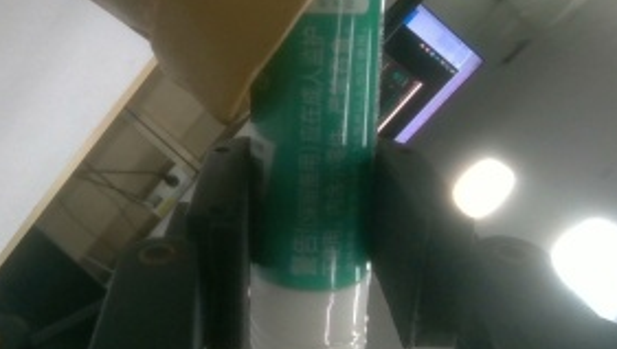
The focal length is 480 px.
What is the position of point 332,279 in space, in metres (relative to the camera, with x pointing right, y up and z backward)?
(0.004, -0.018, -0.083)

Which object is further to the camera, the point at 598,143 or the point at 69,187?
the point at 598,143

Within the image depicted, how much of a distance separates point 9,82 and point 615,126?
351.9cm

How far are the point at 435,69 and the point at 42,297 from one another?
1448 millimetres

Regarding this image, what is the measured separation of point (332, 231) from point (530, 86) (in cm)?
398.2

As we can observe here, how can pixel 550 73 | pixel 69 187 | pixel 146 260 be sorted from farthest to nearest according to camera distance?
pixel 550 73, pixel 69 187, pixel 146 260

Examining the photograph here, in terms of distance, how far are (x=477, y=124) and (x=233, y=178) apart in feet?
12.670

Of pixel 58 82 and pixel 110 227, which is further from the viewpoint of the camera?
pixel 110 227

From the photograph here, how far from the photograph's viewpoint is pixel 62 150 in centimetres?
27.3

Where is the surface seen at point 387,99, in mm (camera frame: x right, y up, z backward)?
(281, 271, -1740)

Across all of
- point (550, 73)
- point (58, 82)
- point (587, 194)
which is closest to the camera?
point (58, 82)

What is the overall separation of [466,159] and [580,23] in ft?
4.701

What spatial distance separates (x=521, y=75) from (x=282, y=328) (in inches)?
161.69

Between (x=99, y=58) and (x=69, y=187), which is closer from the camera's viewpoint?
(x=99, y=58)

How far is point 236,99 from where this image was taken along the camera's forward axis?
62 millimetres

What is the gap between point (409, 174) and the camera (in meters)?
0.079

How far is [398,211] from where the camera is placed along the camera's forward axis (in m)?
0.076

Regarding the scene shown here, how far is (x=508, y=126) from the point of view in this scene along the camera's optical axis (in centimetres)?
353.3

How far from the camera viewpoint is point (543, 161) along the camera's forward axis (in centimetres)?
319.1

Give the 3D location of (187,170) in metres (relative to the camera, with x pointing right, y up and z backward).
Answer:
(-0.400, 0.015, -1.551)

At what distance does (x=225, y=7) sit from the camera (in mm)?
61

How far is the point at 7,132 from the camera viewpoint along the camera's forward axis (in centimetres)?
19.4

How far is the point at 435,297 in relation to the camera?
7.2cm
